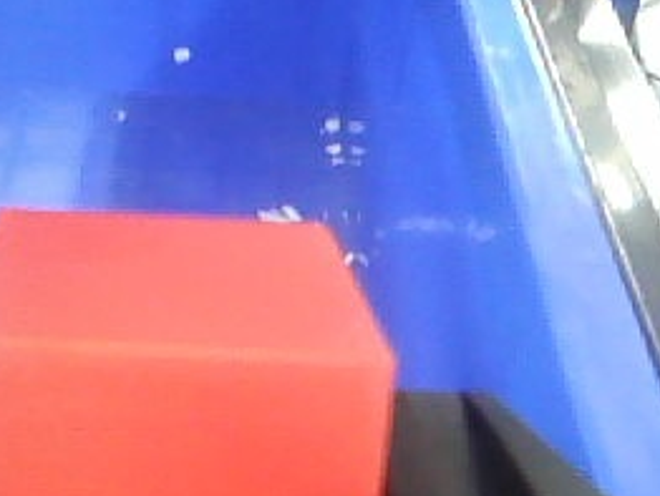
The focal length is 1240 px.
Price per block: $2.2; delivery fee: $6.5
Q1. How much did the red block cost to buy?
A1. Can't tell from the photo

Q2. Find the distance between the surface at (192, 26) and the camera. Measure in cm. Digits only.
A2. 58.3

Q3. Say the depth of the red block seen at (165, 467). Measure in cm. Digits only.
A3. 9.9

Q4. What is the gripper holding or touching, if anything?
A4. The gripper seems to be holding or touching a red block, though the contact isn't fully visible.

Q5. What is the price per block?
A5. The price per block is $2.2.

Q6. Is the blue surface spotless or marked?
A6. Marked with pale spots and scuffs

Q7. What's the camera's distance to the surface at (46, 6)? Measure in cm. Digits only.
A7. 57.3

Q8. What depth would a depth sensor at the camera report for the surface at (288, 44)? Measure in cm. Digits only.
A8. 59.1

